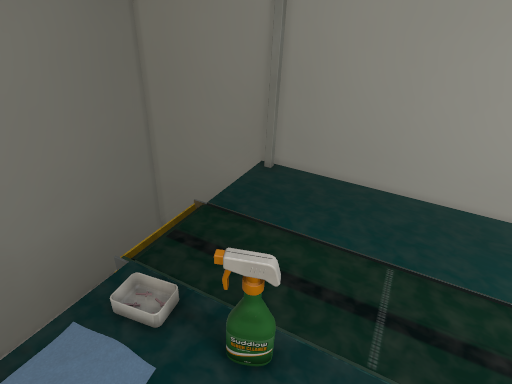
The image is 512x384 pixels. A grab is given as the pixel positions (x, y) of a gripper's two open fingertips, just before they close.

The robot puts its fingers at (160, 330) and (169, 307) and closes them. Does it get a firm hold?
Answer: No

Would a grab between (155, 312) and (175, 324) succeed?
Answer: Yes

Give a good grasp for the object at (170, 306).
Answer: [[100, 319], [146, 302]]

